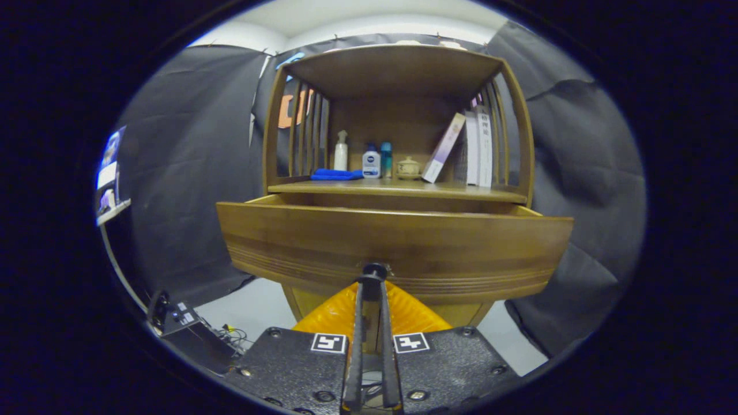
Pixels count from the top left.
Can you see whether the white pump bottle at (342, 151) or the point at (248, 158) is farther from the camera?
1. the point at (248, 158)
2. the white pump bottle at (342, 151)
1
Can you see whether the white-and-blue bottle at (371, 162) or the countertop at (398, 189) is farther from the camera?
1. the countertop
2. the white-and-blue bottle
2
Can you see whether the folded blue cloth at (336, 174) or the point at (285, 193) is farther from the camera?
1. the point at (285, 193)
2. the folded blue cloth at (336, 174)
2
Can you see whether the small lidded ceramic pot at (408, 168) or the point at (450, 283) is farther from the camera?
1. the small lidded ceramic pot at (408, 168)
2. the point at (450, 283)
1
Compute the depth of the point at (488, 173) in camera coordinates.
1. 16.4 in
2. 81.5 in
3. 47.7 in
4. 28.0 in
1
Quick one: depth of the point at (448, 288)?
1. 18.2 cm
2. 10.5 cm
1
